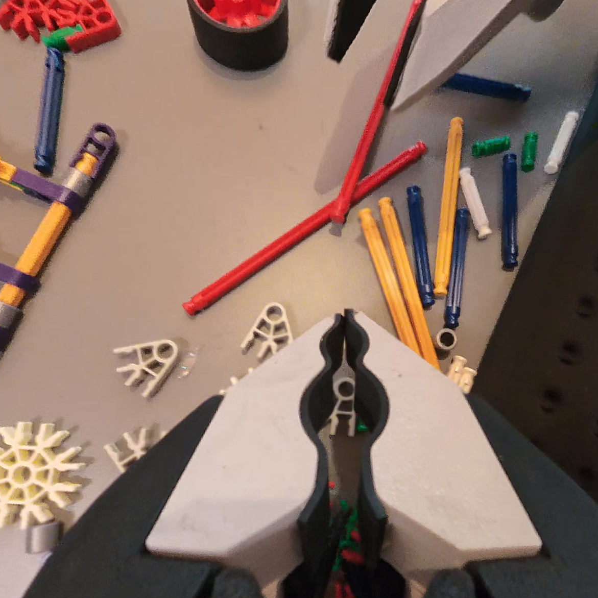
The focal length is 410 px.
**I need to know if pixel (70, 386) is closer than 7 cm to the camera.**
no

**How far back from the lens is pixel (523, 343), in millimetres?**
159 mm

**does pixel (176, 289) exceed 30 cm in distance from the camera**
no

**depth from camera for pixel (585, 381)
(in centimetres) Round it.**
15 cm

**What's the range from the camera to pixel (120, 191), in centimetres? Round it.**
19 cm

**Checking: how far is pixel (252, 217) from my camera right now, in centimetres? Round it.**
19 cm

